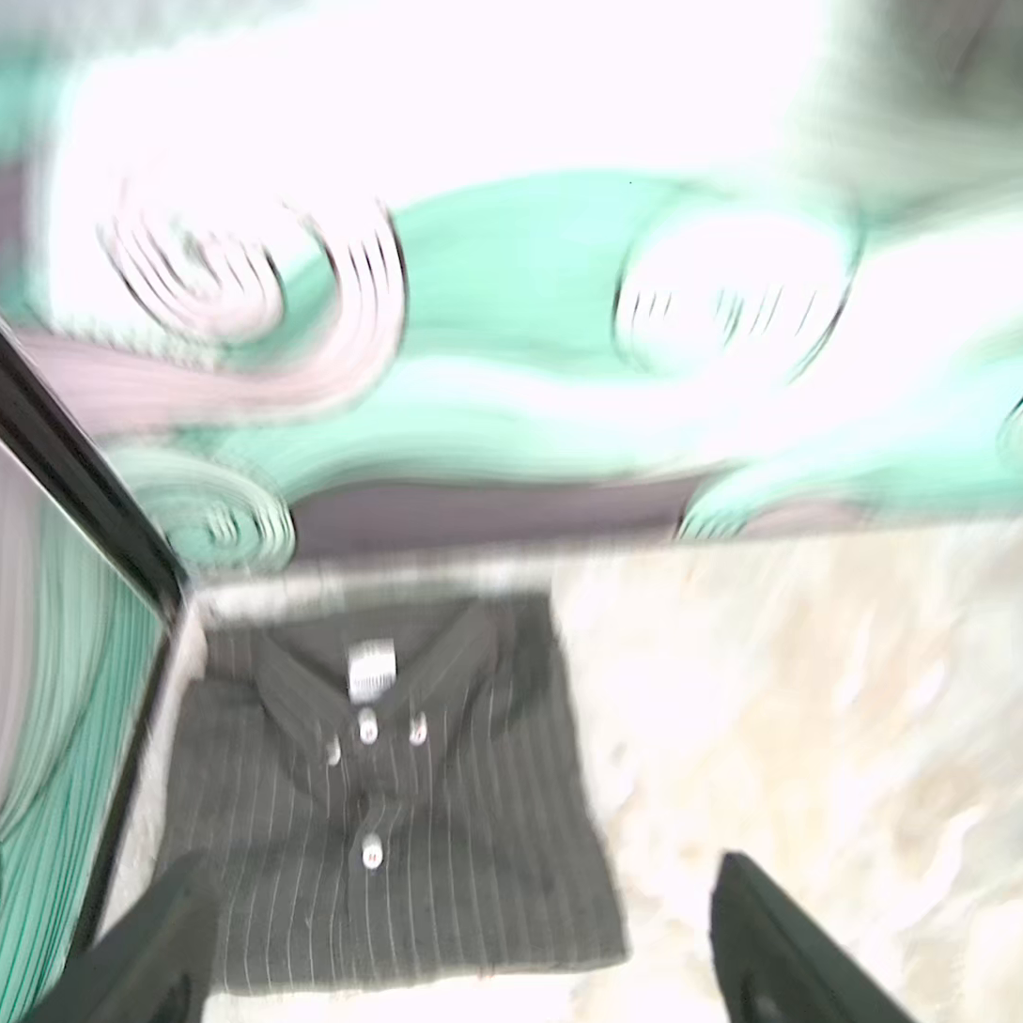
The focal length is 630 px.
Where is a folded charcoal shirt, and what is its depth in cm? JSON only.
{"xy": [396, 785], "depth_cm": 40.8}
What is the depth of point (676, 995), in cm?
34.8
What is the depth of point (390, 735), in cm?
42.3
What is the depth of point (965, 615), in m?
0.45
